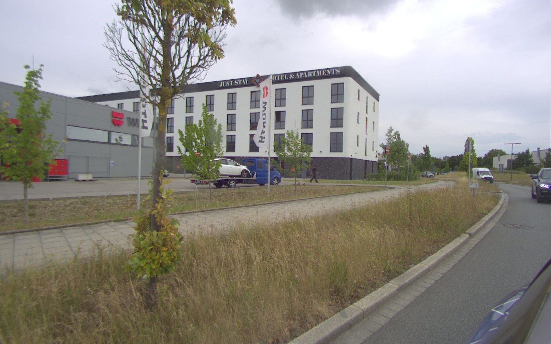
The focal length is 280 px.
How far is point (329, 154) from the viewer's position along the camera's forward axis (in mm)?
38179

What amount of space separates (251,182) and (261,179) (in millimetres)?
1068

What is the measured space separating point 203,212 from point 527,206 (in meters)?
12.8

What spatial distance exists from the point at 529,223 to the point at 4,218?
57.4 feet

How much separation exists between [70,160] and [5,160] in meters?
17.0

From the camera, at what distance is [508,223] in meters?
7.85

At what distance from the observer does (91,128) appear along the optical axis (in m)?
25.4

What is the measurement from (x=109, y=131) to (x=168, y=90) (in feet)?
92.1

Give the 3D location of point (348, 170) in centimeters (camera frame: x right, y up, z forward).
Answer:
(1011, -19, 3738)

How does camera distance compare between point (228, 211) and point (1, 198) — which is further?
point (1, 198)

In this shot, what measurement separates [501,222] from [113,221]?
10203 mm

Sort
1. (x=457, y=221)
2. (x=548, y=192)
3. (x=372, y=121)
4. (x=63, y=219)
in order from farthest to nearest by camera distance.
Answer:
1. (x=372, y=121)
2. (x=548, y=192)
3. (x=457, y=221)
4. (x=63, y=219)

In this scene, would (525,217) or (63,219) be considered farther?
(525,217)

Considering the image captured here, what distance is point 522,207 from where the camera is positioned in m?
11.0

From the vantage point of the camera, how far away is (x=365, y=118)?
4319cm

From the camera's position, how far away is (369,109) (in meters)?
44.8

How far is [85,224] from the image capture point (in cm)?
620

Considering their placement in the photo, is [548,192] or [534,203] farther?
[548,192]

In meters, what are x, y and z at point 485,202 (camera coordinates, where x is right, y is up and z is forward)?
(7.52, -1.13, 9.99)

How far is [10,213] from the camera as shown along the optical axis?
36.3 feet

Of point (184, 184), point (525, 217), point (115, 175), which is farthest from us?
point (115, 175)

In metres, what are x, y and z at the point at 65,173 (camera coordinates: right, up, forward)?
(-16.52, -0.36, 22.85)

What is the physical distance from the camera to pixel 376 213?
25.3 ft
